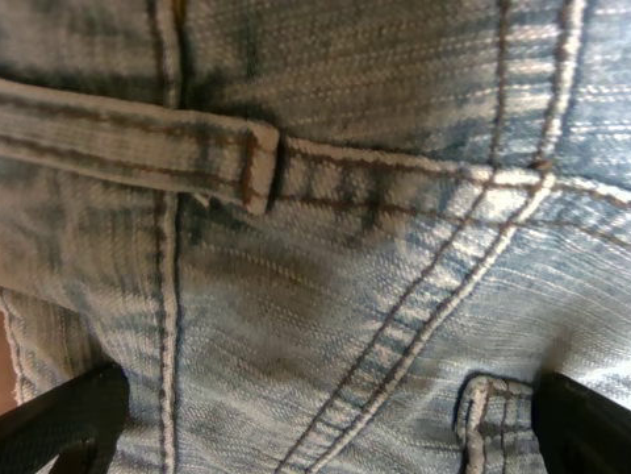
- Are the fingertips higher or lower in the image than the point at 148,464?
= higher
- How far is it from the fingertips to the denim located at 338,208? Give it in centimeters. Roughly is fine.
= 4
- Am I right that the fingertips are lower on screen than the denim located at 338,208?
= yes
